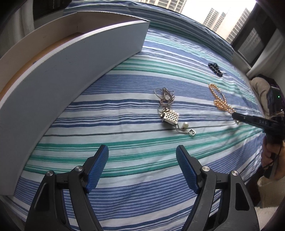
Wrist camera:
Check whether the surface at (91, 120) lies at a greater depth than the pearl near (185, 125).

no

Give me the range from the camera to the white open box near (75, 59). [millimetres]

about 112mm

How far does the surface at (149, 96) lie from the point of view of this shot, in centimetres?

about 21cm

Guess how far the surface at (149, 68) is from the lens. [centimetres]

about 25cm

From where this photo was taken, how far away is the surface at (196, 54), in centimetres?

about 40cm

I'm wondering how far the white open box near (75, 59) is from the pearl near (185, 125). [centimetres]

about 21cm

